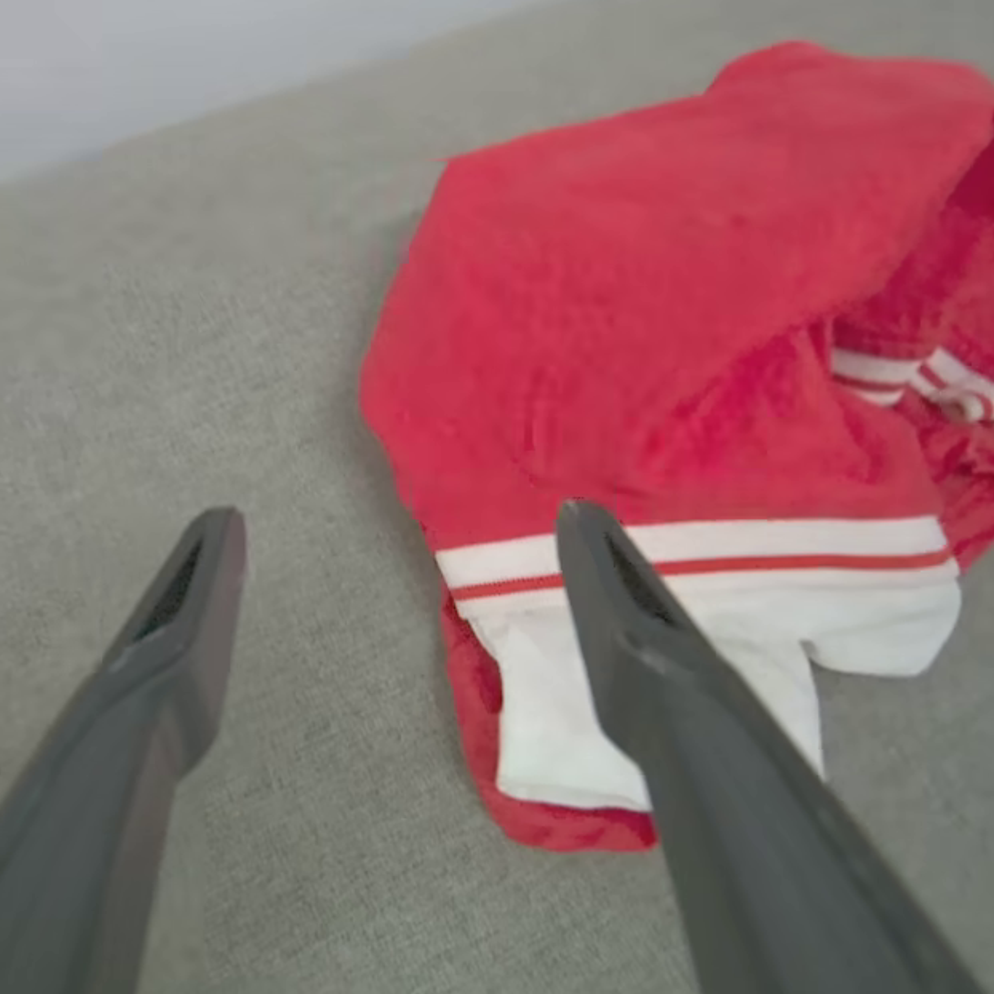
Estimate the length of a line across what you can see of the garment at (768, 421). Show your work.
Real size ≈ 17.9 cm
Opposite edges: (656, 103), (857, 671)
Size in the image = √((857 - 656)² + (671 - 103)²) = 603 px
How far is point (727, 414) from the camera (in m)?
0.202
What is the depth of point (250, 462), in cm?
25.8
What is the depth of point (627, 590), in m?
0.086
